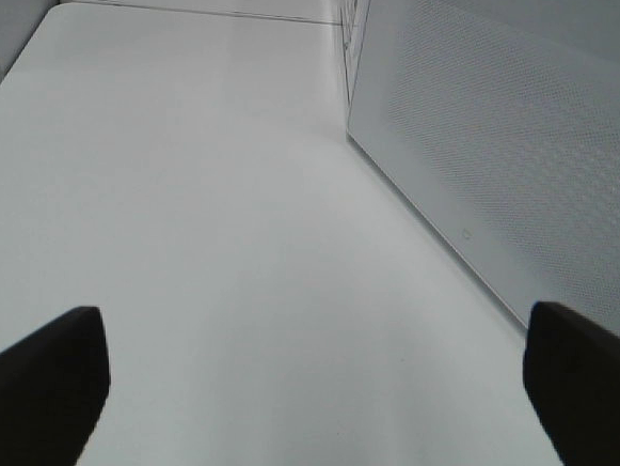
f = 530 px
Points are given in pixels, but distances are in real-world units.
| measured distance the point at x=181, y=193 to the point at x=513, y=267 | 29.5 centimetres |
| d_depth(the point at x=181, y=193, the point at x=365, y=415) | 12.1 centimetres |
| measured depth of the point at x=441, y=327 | 41.9 centimetres |
